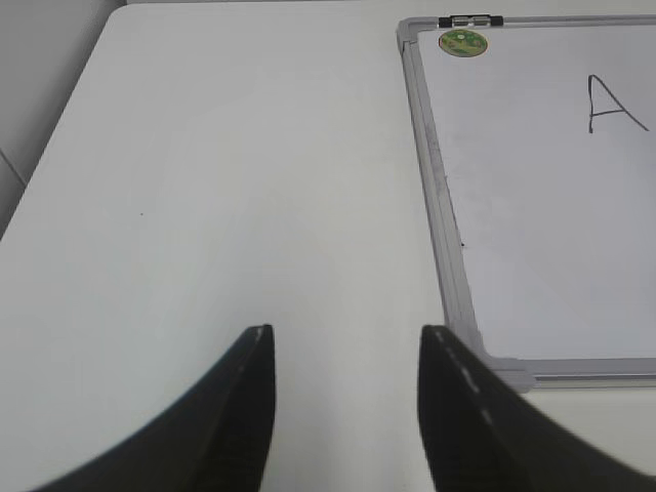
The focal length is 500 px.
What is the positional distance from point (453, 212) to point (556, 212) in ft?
0.298

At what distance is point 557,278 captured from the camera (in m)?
0.414

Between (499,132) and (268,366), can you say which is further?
(499,132)

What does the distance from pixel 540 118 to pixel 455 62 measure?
129 millimetres

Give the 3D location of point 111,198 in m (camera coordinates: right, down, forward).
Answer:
(-0.206, -0.030, 0.483)

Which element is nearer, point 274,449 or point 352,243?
point 274,449

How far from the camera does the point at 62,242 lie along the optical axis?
451 millimetres

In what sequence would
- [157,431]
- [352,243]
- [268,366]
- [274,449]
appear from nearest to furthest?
1. [157,431]
2. [268,366]
3. [274,449]
4. [352,243]

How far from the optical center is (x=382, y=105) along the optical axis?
56.2 cm

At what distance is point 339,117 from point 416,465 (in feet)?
1.168

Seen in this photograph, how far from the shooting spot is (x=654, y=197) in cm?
46.5

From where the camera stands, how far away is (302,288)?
1.360 feet

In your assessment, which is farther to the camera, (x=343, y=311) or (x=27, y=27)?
(x=27, y=27)

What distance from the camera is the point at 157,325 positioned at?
39.7 centimetres

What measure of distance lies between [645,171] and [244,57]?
1.499 feet

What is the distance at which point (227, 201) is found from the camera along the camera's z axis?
477mm

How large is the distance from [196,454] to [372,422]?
299 mm

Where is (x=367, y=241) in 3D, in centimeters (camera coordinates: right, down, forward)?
(3.5, 1.1, 44.4)

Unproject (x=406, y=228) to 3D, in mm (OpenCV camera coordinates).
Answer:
(70, -1, 452)

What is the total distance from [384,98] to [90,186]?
0.322 meters

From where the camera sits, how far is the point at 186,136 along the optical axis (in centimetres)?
53.6

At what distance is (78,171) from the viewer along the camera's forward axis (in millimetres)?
507

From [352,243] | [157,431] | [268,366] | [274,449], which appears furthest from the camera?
[352,243]
